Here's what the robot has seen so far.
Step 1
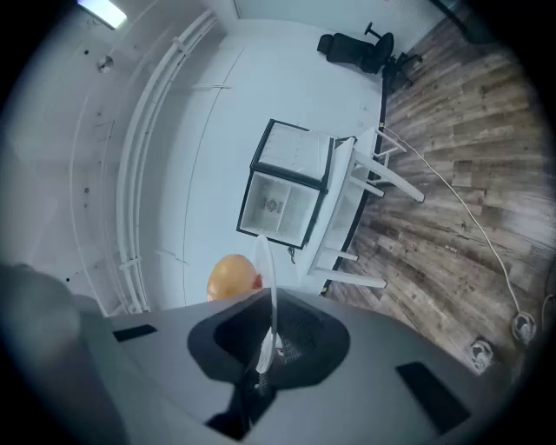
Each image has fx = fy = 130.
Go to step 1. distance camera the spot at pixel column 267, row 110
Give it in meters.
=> 1.26 meters.
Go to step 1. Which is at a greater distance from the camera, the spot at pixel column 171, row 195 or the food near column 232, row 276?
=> The spot at pixel column 171, row 195.
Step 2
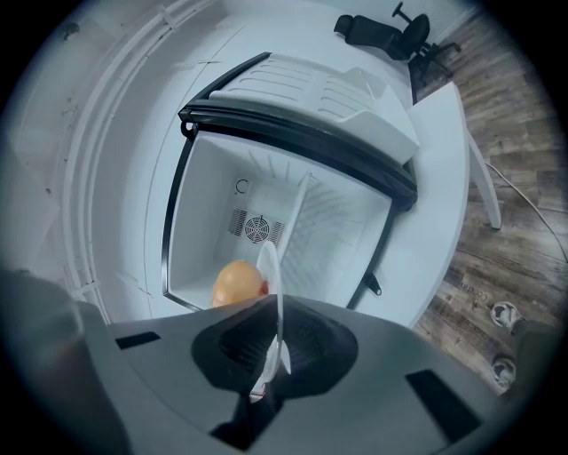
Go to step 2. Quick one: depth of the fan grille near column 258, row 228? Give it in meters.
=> 0.44 meters.
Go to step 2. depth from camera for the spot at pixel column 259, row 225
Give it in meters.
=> 0.44 meters.
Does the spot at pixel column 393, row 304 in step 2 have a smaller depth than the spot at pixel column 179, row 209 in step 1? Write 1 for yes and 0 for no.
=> 1
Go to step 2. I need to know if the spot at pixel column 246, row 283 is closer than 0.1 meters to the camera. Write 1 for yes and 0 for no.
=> 0
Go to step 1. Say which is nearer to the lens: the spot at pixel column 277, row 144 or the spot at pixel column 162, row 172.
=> The spot at pixel column 277, row 144.
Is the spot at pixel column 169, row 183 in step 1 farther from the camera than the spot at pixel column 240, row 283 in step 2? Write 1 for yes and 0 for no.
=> 1
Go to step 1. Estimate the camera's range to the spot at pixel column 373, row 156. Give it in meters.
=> 1.25 meters.
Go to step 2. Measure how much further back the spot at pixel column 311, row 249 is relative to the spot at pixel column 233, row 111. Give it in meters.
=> 0.30 meters.
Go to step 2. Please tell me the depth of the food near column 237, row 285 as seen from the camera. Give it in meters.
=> 0.14 meters.
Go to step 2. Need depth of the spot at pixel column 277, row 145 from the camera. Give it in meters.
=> 0.22 meters.
